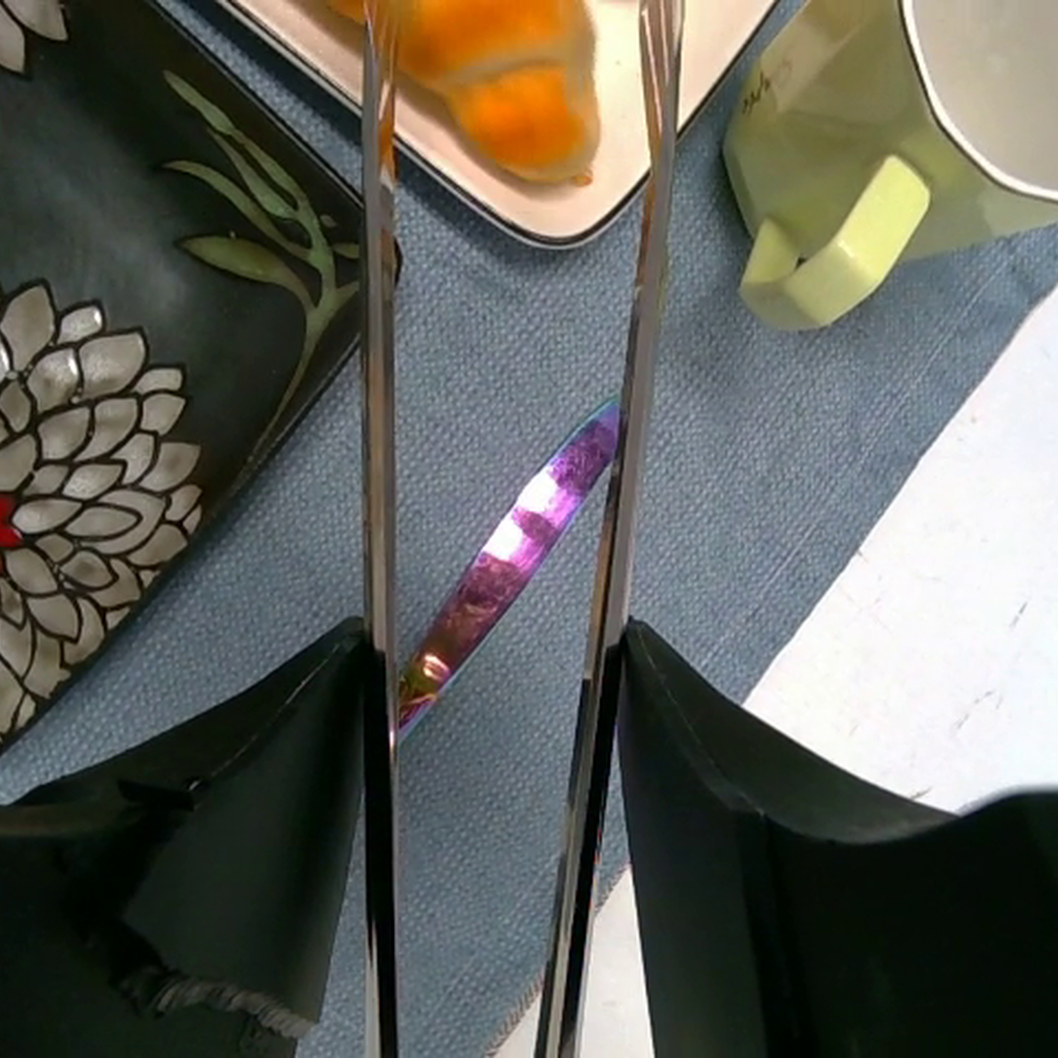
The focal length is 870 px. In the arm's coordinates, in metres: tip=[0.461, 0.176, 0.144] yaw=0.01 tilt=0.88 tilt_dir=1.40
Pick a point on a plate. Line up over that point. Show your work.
Plate: at (106, 254)
Going straight down, the gripper lands at: (428, 582)
Offset right in the image ≈ -0.091 m
Offset up in the image ≈ 0.093 m
Image right, in the arm's axes = (cos(yaw), sin(yaw)) = (cos(0.01), sin(0.01)) = (1.000, 0.010)
Image up, in the arm's axes = (-sin(yaw), cos(yaw)) = (-0.010, 1.000)
Move = offset right × image right + offset up × image up = -0.091 × (1.000, 0.010) + 0.093 × (-0.010, 1.000) = (-0.092, 0.092) m
Goal = tip + move = (0.461, 0.176) + (-0.092, 0.092) = (0.369, 0.268) m
Length of the move = √((-0.092)² + 0.092²) = 0.130 m
Lined up before the move (within 0.02 m)? 0.130 ≥ 0.02, so no
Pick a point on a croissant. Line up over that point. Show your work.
Croissant: at (510, 65)
Going straight down, the gripper lands at: (428, 582)
Offset right in the image ≈ 0.014 m
Offset up in the image ≈ 0.135 m
Image right, in the arm's axes = (cos(yaw), sin(yaw)) = (cos(0.01), sin(0.01)) = (1.000, 0.010)
Image up, in the arm's axes = (-sin(yaw), cos(yaw)) = (-0.010, 1.000)
Move = offset right × image right + offset up × image up = 0.014 × (1.000, 0.010) + 0.135 × (-0.010, 1.000) = (0.013, 0.135) m
Goal = tip + move = (0.461, 0.176) + (0.013, 0.135) = (0.474, 0.311) m
Length of the move = √(0.013² + 0.135²) = 0.136 m
Lined up before the move (within 0.02 m)? 0.136 ≥ 0.02, so no
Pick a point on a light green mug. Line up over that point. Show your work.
Light green mug: at (900, 131)
Going straight down, the gripper lands at: (428, 582)
Offset right in the image ≈ 0.092 m
Offset up in the image ≈ 0.105 m
Image right, in the arm's axes = (cos(yaw), sin(yaw)) = (cos(0.01), sin(0.01)) = (1.000, 0.010)
Image up, in the arm's axes = (-sin(yaw), cos(yaw)) = (-0.010, 1.000)
Move = offset right × image right + offset up × image up = 0.092 × (1.000, 0.010) + 0.105 × (-0.010, 1.000) = (0.091, 0.106) m
Goal = tip + move = (0.461, 0.176) + (0.091, 0.106) = (0.552, 0.282) m
Length of the move = √(0.091² + 0.106²) = 0.140 m
Lined up before the move (within 0.02 m)? 0.140 ≥ 0.02, so no
